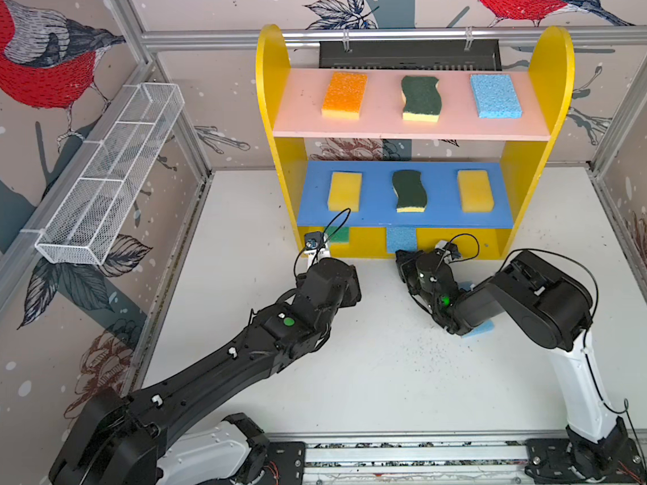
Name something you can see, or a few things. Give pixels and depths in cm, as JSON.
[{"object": "yellow sponge front", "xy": [477, 193], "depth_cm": 96.2}]
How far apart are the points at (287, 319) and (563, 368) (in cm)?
40.0
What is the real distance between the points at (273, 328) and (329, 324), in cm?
9.2
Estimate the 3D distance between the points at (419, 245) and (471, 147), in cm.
38.1
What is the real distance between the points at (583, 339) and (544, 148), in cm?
33.3
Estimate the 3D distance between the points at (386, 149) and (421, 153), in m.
0.105
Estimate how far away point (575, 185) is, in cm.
119.9
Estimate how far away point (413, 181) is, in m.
0.978
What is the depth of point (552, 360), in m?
0.590
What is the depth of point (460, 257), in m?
0.948
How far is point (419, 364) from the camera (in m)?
0.868
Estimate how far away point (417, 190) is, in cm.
97.2
